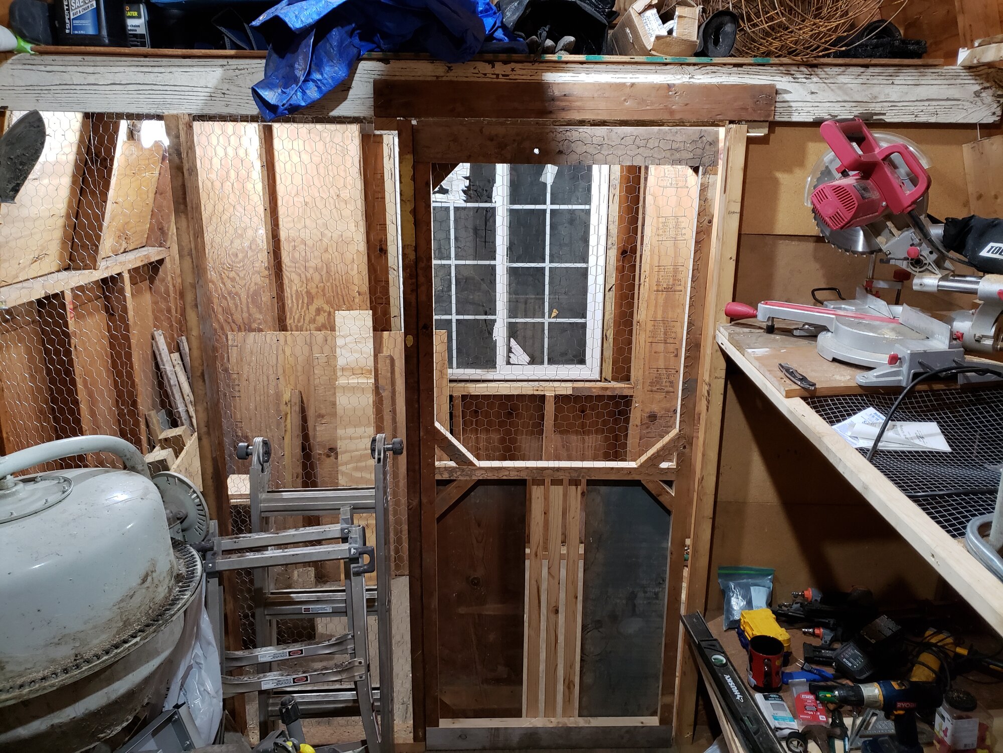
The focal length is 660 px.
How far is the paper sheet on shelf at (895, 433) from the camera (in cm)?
109.6
